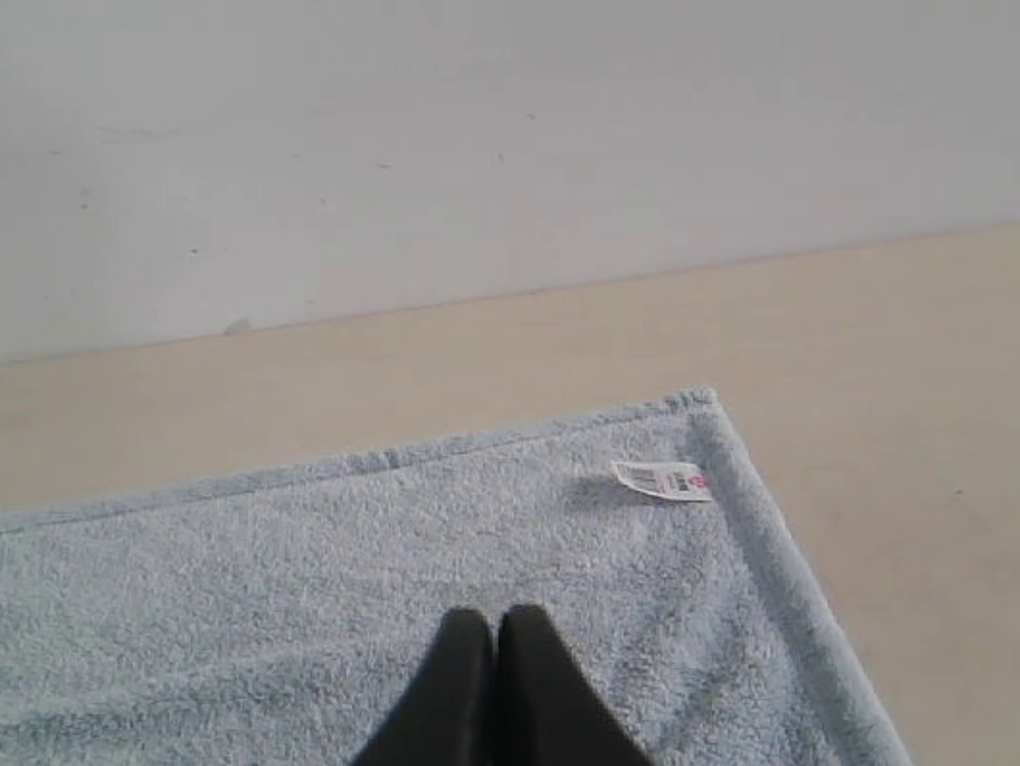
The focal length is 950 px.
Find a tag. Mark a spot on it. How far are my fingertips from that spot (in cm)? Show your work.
Where the fingertips would meet: at (497, 675), depth ≈ 12.0 cm
Tag: at (663, 480), depth ≈ 46.5 cm
Forward = object depth - fingertip depth = 46.5 - 12.0 = 34.5 cm
Right of the fingertips ≈ 8.0 cm
Down from the fingertips ≈ -0.4 cm
Distance = √(forward² + right² + down²) = √(34.5² + 8.0² + (-0.4)²) = 35.4 cm
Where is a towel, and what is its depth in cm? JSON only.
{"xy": [176, 614], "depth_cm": 42.6}
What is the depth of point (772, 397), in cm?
51.8
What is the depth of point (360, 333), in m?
0.674
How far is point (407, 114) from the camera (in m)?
0.625
